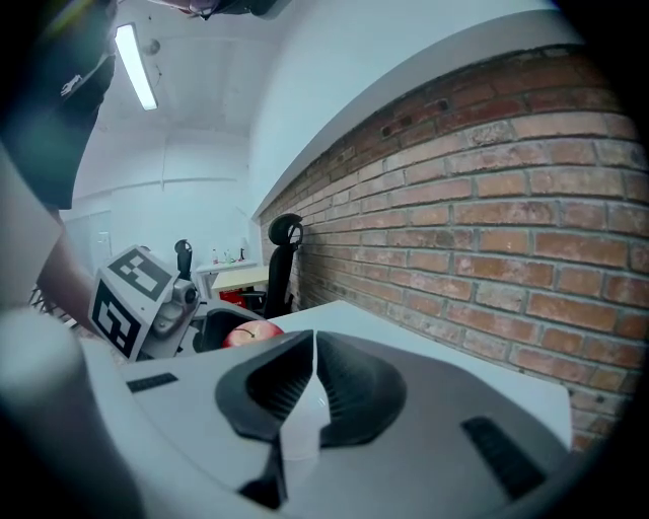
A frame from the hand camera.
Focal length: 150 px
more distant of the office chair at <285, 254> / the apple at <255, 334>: the office chair
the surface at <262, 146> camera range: 1.208 m
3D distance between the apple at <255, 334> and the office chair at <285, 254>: 0.583 m
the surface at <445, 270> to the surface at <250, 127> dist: 3.034 m
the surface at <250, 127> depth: 1.913 m
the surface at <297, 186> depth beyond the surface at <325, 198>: 0.242 m
